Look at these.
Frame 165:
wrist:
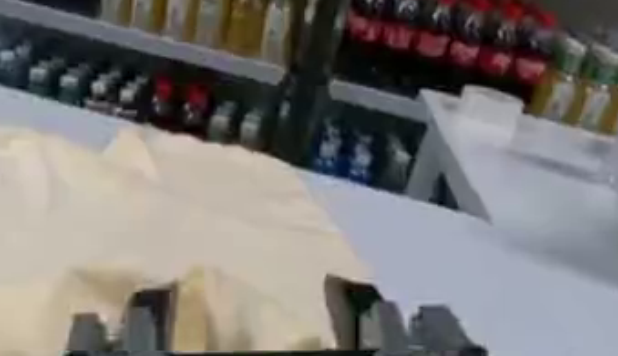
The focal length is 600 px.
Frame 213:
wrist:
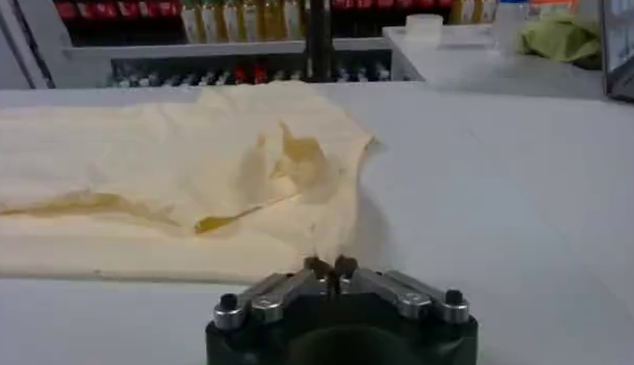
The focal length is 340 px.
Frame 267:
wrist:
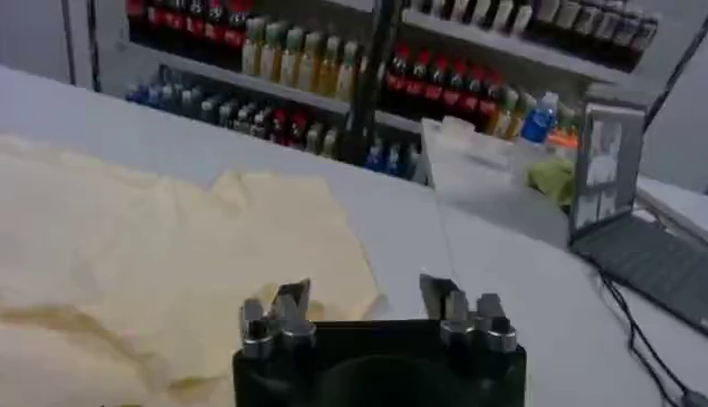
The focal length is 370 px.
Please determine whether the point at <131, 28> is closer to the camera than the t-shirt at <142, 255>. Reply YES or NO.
NO

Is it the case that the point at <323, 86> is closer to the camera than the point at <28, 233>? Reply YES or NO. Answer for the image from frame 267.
NO

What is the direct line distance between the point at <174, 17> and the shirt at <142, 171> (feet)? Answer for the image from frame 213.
3.6

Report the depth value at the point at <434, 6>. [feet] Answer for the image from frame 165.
4.2

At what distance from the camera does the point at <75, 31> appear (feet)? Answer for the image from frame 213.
4.0

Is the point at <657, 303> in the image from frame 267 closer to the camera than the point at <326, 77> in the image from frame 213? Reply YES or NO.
YES

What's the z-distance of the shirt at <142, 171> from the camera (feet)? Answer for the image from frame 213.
1.1

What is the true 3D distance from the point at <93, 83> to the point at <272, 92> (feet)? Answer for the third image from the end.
1.4

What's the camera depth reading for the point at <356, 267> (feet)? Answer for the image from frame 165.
1.4

